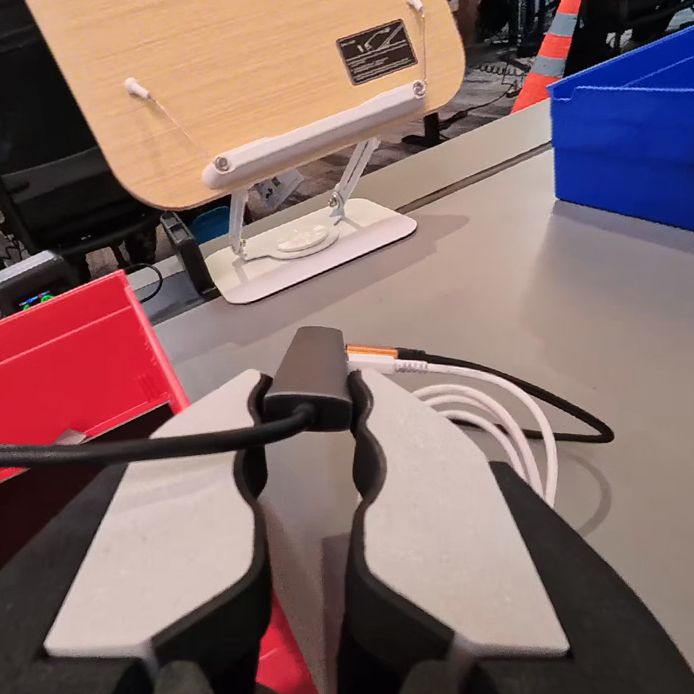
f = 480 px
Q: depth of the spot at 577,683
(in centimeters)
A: 5.5
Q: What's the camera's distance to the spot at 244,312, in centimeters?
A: 48.3
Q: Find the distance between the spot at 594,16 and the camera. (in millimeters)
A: 2709
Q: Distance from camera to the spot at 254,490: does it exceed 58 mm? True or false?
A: true
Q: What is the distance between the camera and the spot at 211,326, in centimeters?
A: 47.0
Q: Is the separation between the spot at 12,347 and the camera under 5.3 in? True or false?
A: false
